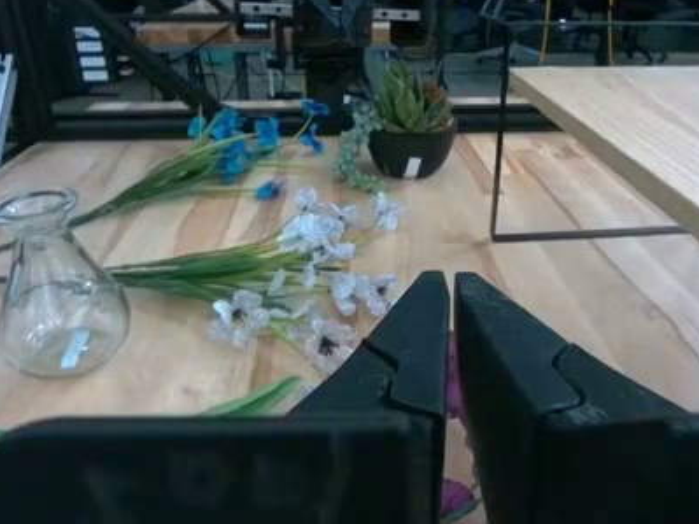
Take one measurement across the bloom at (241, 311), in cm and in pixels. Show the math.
Physical span ≈ 3.1 cm
Edge pixels: (229, 340), (250, 291)
Span in the image = √((250 − 229)² + (340 − 291)²) = 53 px
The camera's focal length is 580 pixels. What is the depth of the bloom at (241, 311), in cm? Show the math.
Depth = focal length × physical span ÷ span in the image = 580 × 3.1 ÷ 53 = 33.9 cm
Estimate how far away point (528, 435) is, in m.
0.062
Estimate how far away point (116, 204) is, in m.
0.528
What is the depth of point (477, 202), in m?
0.552
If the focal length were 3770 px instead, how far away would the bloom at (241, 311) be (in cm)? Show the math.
Depth = focal length × physical span ÷ span in the image = 3770 × 3.1 ÷ 53 = 220.5 cm
